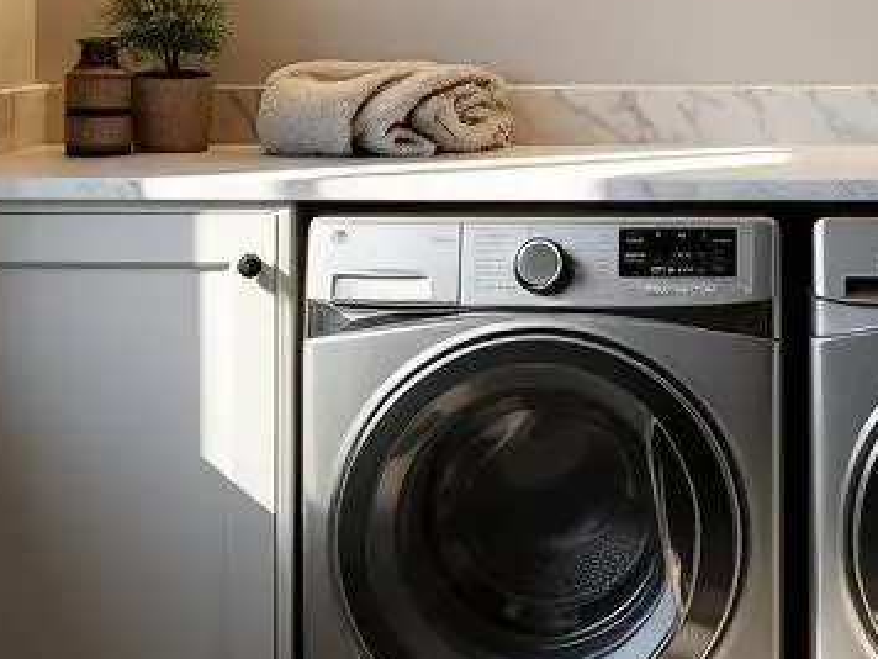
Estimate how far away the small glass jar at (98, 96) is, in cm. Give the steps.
Opposite edges: (98, 36), (98, 157)
Physical size ≈ 17.1 cm
Size in pixels = 157 − 36 = 121 px
Focal length ≈ 2430 px
Depth = focal length × physical size ÷ size in pixels = 2430 × 17.1 ÷ 121 = 343.4 cm
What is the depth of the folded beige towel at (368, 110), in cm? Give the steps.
Opposite edges: (255, 110), (512, 110)
Physical size ≈ 35.5 cm
Size in pixels = 512 − 255 = 257 px
Depth = focal length × physical size ÷ size in pixels = 2430 × 35.5 ÷ 257 = 335.7 cm
